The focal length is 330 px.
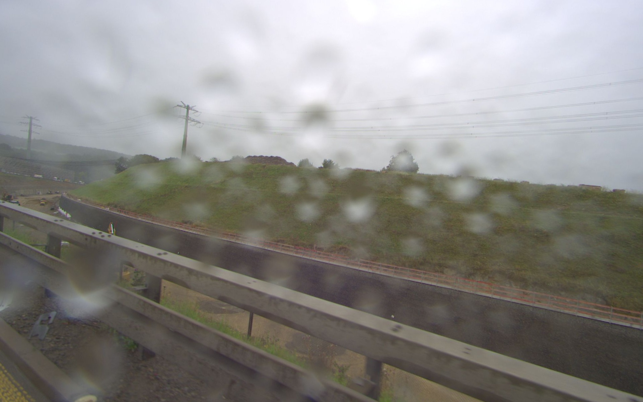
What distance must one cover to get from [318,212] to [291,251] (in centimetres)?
1312

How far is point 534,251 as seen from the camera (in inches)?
1594

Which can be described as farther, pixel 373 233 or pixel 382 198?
pixel 382 198

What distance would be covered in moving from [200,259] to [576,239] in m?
60.7

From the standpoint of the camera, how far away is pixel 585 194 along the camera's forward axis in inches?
1978

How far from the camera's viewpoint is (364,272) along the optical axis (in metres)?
43.9

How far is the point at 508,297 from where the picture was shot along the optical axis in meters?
34.4

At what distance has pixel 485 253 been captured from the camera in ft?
138

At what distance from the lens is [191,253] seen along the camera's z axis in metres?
67.1

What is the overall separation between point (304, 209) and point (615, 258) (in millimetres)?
46259

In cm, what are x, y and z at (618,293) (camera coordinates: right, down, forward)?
(2944, 803, 3295)

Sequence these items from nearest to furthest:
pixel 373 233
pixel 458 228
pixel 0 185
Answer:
pixel 0 185
pixel 458 228
pixel 373 233

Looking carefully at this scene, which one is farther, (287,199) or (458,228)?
(287,199)

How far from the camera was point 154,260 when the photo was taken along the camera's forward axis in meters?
65.6

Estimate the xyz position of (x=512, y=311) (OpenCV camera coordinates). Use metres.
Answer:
(19.57, 10.04, 34.11)

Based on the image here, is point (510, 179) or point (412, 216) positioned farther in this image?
point (510, 179)

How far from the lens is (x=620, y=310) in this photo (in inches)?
1251

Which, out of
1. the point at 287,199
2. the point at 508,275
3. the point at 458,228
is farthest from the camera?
the point at 287,199

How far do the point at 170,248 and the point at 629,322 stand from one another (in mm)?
74478

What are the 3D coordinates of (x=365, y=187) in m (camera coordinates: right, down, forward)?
(8.91, -4.61, 69.84)

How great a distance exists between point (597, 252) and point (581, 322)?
11.8 meters

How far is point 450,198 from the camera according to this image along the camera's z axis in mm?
57969

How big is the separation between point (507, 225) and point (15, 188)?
49749mm
